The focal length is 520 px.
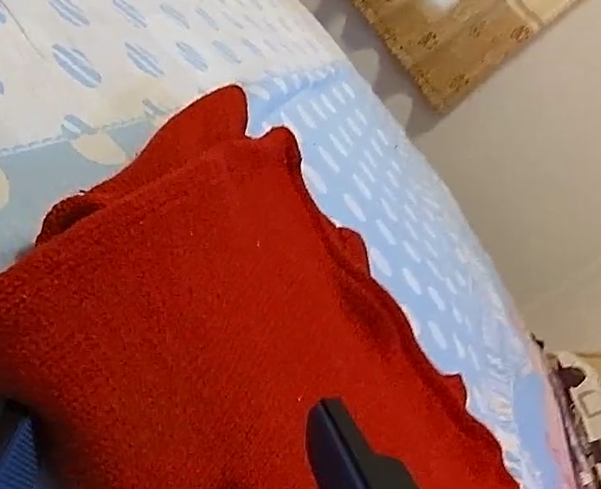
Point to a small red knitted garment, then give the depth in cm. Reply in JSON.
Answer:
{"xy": [219, 358], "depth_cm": 15.0}

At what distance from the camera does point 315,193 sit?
1.305ft

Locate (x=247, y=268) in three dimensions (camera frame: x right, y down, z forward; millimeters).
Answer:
(-19, 9, 192)

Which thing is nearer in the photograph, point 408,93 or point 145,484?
point 145,484

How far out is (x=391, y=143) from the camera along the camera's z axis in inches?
33.97

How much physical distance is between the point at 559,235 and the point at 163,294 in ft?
7.550

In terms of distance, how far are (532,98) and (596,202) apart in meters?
0.525

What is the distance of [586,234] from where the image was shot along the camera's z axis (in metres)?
2.084

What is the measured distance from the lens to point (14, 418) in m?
0.093

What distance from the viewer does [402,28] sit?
1.906 metres

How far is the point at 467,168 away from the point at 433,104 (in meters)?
0.305

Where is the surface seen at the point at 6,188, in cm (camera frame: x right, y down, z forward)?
(-9.1, -1.9, 14.7)

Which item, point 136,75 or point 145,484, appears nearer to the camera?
point 145,484

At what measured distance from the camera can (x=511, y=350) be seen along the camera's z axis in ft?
2.707

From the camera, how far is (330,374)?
0.224 m

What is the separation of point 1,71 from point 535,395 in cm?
96.1

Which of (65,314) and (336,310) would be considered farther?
(336,310)

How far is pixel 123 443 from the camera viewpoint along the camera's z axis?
4.36 inches
